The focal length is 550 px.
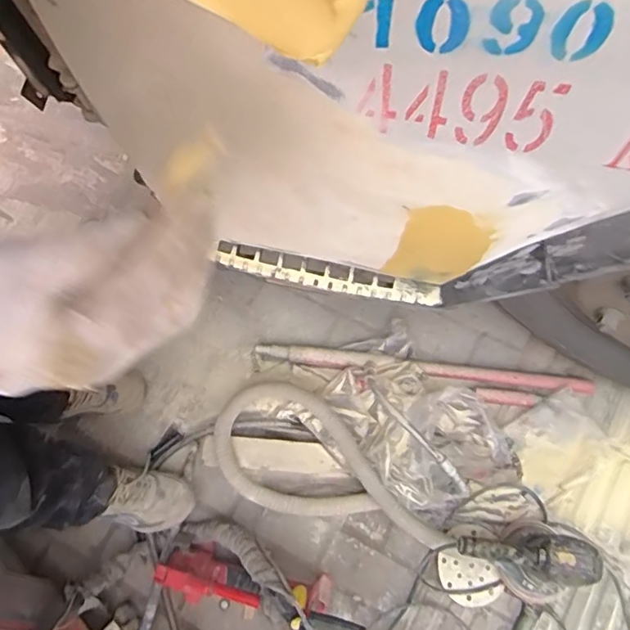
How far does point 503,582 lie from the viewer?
3.421 feet

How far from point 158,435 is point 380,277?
0.653m

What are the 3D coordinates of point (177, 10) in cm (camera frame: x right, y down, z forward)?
(-9.3, -20.5, 37.1)

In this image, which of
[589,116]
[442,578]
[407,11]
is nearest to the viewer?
[407,11]

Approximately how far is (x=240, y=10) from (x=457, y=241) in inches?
16.52

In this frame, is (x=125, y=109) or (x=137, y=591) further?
(x=137, y=591)

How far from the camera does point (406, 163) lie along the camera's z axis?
1.544 ft

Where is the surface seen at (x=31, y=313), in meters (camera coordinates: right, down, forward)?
(-0.133, -0.001, 0.259)

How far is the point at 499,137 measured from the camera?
0.416 m

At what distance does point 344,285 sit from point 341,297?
0.478 meters

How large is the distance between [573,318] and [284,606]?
2.381 feet

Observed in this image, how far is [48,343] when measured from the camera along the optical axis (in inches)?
10.29

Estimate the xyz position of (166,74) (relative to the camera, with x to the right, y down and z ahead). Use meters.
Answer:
(-0.111, -0.180, 0.412)

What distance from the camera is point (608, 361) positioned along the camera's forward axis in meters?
1.047

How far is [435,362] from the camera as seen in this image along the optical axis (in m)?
1.165

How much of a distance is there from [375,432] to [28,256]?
0.925 metres

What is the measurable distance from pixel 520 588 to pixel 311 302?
70.7cm

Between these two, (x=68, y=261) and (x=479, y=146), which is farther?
(x=479, y=146)

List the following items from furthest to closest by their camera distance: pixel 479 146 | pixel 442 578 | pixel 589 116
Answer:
pixel 442 578 > pixel 479 146 > pixel 589 116

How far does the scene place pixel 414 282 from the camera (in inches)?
30.22

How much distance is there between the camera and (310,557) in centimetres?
108.8

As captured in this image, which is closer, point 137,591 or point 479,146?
point 479,146

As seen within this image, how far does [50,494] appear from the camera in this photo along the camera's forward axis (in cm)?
82.7
